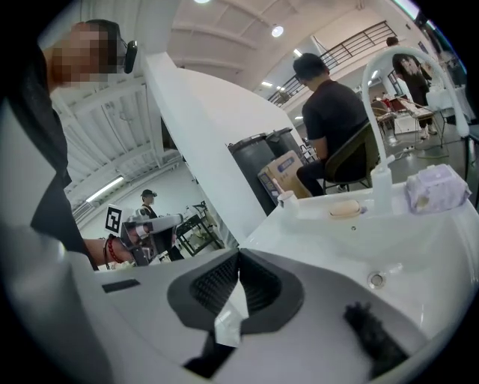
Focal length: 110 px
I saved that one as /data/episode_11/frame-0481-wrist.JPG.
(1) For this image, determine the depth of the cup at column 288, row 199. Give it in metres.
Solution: 0.42 meters
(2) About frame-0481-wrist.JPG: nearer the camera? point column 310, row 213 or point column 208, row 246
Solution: Point column 310, row 213
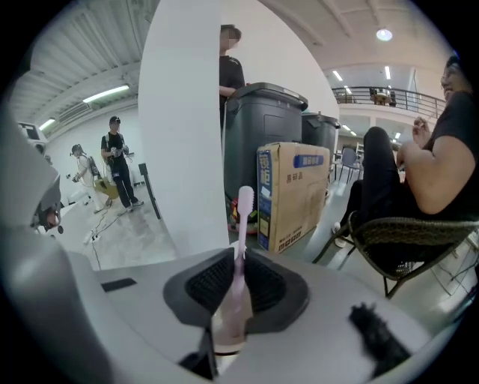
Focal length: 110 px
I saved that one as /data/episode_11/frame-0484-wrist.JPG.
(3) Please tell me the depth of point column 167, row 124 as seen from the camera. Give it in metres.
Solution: 0.26 meters
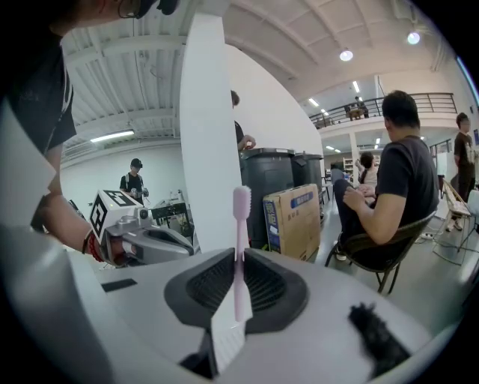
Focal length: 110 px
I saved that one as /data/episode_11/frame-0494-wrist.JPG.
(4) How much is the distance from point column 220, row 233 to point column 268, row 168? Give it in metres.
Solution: 0.61 meters
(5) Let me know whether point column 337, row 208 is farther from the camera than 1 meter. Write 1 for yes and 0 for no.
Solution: 1
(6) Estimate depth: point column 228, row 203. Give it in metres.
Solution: 0.52 meters
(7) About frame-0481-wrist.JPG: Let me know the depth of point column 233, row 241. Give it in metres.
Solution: 1.28 meters
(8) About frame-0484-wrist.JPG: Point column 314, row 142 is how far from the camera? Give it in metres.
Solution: 1.00 meters
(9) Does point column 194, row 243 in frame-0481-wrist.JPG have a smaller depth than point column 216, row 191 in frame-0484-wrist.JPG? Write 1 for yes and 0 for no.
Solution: 0
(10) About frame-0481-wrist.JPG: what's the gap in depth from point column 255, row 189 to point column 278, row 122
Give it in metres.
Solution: 1.83 meters
